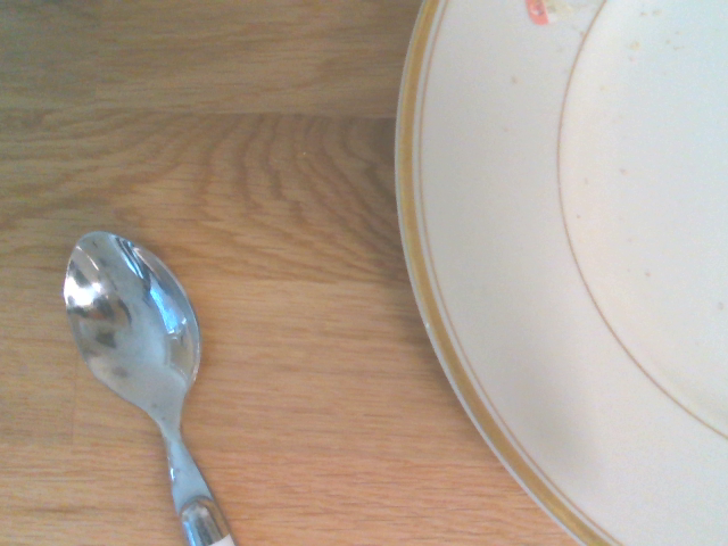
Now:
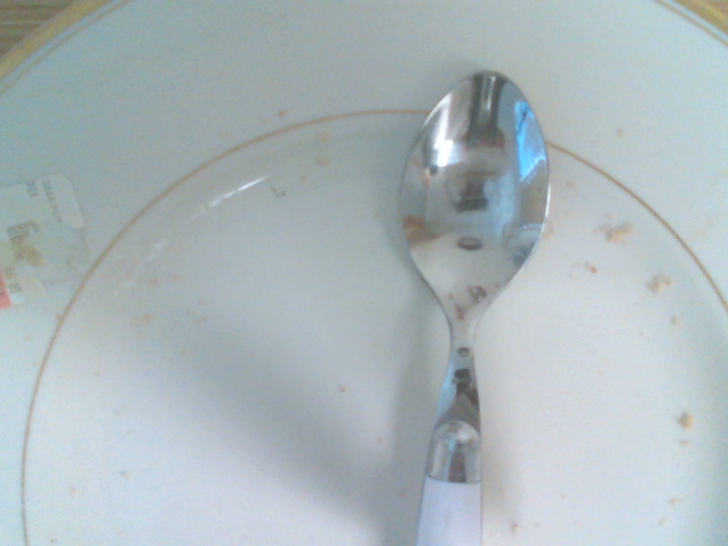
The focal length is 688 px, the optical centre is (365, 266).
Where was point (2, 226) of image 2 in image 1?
out of view
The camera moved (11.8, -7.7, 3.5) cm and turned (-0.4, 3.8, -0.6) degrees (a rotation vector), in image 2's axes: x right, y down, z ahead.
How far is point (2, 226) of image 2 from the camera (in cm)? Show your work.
Same point in image 1: out of view, so can't triangulate
Depth by eye: about 15.9 cm
